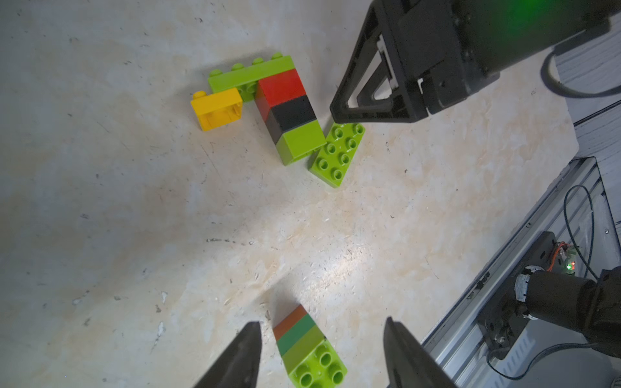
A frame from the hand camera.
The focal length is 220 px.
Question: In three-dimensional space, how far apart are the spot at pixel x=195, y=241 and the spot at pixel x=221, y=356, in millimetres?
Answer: approx 113 millimetres

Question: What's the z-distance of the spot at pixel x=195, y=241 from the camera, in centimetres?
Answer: Close to 16.4 centimetres.

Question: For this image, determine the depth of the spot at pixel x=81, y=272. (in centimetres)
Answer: The spot at pixel x=81, y=272 sits about 13.9 centimetres away.

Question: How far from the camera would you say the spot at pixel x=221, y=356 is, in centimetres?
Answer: The camera is 7.1 centimetres from the spot at pixel x=221, y=356.

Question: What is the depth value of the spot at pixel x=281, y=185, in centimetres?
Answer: I'd say 18.9 centimetres.

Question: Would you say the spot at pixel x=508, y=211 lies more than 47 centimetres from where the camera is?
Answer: No

